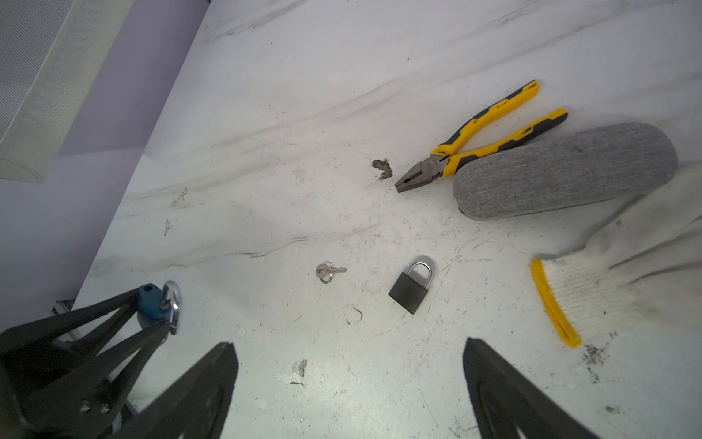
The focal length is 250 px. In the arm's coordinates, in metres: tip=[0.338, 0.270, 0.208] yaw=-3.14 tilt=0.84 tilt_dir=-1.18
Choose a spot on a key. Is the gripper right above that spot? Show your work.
Key: pixel (330, 271)
Going straight down, the gripper lands at: (411, 315)
Gap right in the image ≈ -0.094 m
Gap up in the image ≈ 0.044 m
Image right, in the arm's axes = (cos(yaw), sin(yaw)) = (cos(-3.14), sin(-3.14)) = (-1.000, -0.002)
Image up, in the arm's axes = (-sin(yaw), cos(yaw)) = (0.002, -1.000)
Move = gap right · image right + gap up · image up = -0.094 · (-1.000, -0.002) + 0.044 · (0.002, -1.000) = (0.094, -0.044) m
Goal = tip + move = (0.338, 0.270) + (0.094, -0.044) = (0.432, 0.226) m
Distance to move = √(0.094² + (-0.044)²) = 0.104 m
Lined up (within 0.02 m)? 0.104 ≥ 0.02, so no
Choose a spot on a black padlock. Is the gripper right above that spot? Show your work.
Black padlock: pixel (409, 293)
Going straight down, the gripper lands at: (411, 315)
Gap right in the image ≈ 0.000 m
Gap up in the image ≈ 0.020 m
Image right, in the arm's axes = (cos(yaw), sin(yaw)) = (cos(-3.14), sin(-3.14)) = (-1.000, -0.002)
Image up, in the arm's axes = (-sin(yaw), cos(yaw)) = (0.002, -1.000)
Move = gap right · image right + gap up · image up = 0.000 · (-1.000, -0.002) + 0.020 · (0.002, -1.000) = (0.000, -0.020) m
Goal = tip + move = (0.338, 0.270) + (0.000, -0.020) = (0.338, 0.250) m
Distance to move = √(0.000² + (-0.020)²) = 0.02000 m
Lined up (within 0.02 m)? 0.02000 ≥ 0.02, so no
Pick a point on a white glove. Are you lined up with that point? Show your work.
White glove: pixel (607, 289)
Going straight down, the gripper lands at: (411, 315)
Gap right in the image ≈ 0.161 m
Gap up in the image ≈ 0.023 m
Image right, in the arm's axes = (cos(yaw), sin(yaw)) = (cos(-3.14), sin(-3.14)) = (-1.000, -0.002)
Image up, in the arm's axes = (-sin(yaw), cos(yaw)) = (0.002, -1.000)
Move = gap right · image right + gap up · image up = 0.161 · (-1.000, -0.002) + 0.023 · (0.002, -1.000) = (-0.161, -0.023) m
Goal = tip + move = (0.338, 0.270) + (-0.161, -0.023) = (0.177, 0.247) m
Distance to move = √((-0.161)² + (-0.023)²) = 0.163 m
Lined up (within 0.02 m)? 0.163 ≥ 0.02, so no
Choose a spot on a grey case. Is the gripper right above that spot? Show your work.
Grey case: pixel (562, 171)
Going straight down, the gripper lands at: (411, 315)
Gap right in the image ≈ 0.139 m
Gap up in the image ≈ 0.113 m
Image right, in the arm's axes = (cos(yaw), sin(yaw)) = (cos(-3.14), sin(-3.14)) = (-1.000, -0.002)
Image up, in the arm's axes = (-sin(yaw), cos(yaw)) = (0.002, -1.000)
Move = gap right · image right + gap up · image up = 0.139 · (-1.000, -0.002) + 0.113 · (0.002, -1.000) = (-0.139, -0.113) m
Goal = tip + move = (0.338, 0.270) + (-0.139, -0.113) = (0.199, 0.157) m
Distance to move = √((-0.139)² + (-0.113)²) = 0.179 m
Lined up (within 0.02 m)? 0.179 ≥ 0.02, so no
